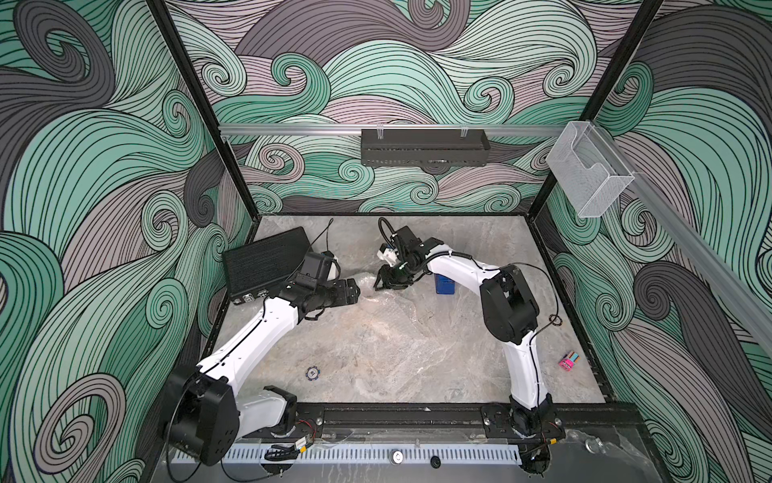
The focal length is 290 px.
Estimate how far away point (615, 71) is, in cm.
82.3
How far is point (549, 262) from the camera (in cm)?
114.4
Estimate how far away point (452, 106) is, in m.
0.932
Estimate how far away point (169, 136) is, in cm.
78.1
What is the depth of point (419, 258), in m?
0.712
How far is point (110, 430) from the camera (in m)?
0.610
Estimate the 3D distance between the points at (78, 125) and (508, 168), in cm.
120.4
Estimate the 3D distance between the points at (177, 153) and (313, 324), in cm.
63.0
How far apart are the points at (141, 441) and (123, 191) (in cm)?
58.0
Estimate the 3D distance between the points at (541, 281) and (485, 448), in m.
0.569
